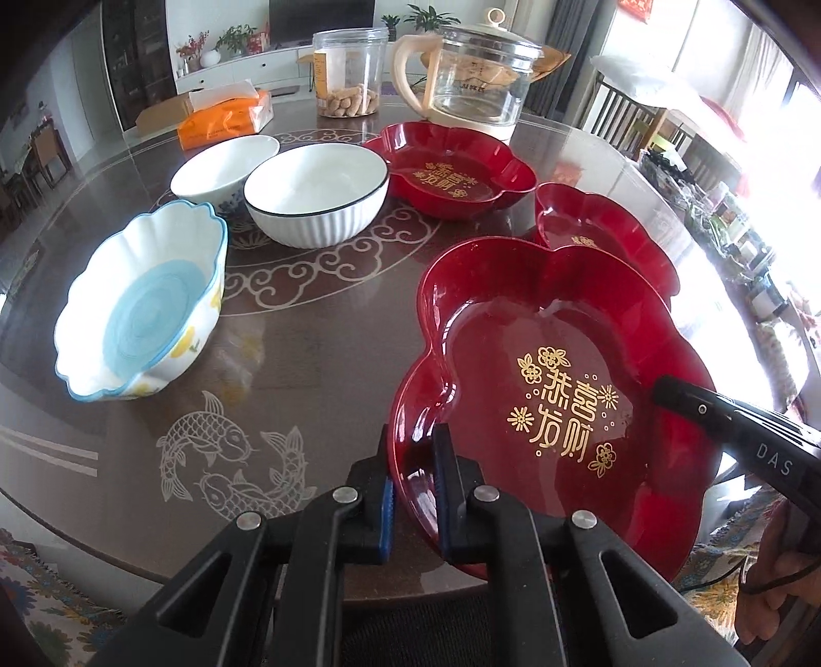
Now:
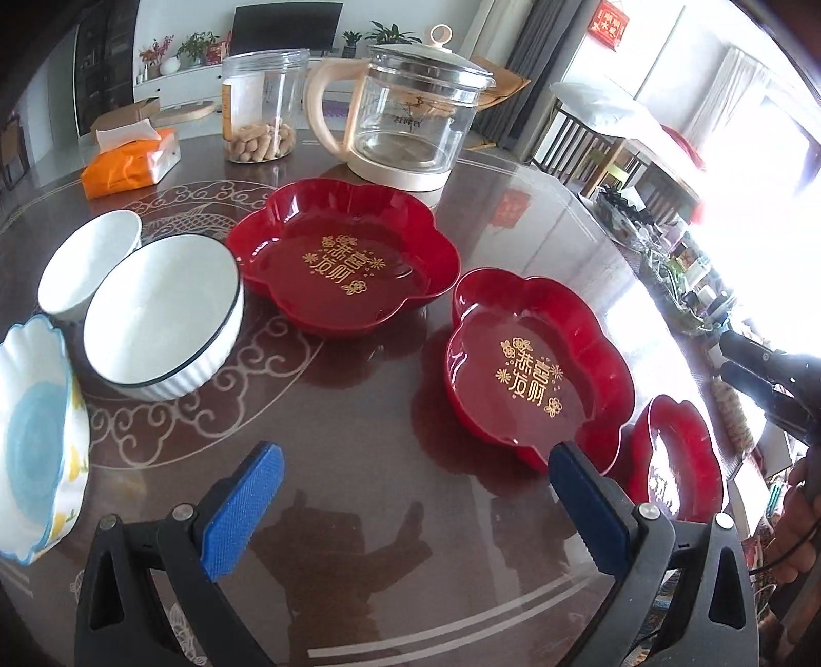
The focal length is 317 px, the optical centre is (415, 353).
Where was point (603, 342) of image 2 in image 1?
[652, 244]
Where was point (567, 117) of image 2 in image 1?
[610, 89]
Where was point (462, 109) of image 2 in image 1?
[521, 75]
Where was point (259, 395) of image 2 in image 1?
[393, 254]
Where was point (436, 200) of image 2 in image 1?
hidden
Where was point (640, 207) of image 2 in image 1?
[682, 167]
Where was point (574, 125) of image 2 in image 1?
[618, 97]
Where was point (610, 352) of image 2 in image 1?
[659, 253]
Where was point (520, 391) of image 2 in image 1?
hidden
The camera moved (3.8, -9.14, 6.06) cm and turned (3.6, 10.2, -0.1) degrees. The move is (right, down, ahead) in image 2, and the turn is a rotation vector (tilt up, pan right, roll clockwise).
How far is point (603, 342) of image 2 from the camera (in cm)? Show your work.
In image 1: (652, 244)
Lens distortion: too large to triangulate
Depth ≈ 24.8 cm
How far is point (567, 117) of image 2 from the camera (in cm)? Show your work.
In image 1: (610, 89)
Lens distortion: too large to triangulate
Depth ≈ 148.3 cm
